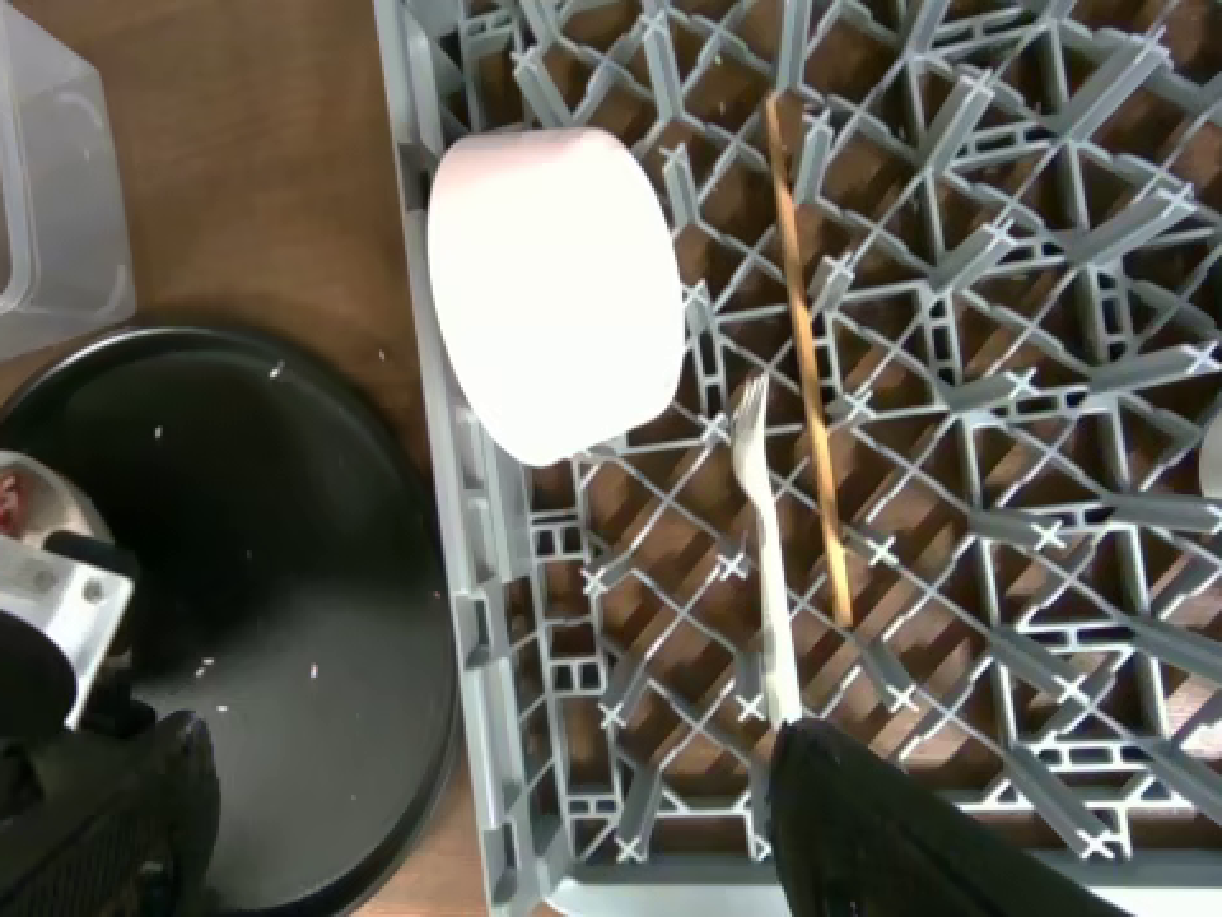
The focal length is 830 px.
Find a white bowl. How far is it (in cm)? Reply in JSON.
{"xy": [556, 278], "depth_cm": 24.5}
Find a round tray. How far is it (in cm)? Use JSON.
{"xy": [238, 467], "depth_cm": 47.8}
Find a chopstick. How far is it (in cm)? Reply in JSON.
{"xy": [770, 110], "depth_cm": 38.0}
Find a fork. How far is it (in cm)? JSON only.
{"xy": [782, 686], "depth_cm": 36.7}
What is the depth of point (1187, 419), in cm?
33.8
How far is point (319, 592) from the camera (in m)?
0.46
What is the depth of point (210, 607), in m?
0.48
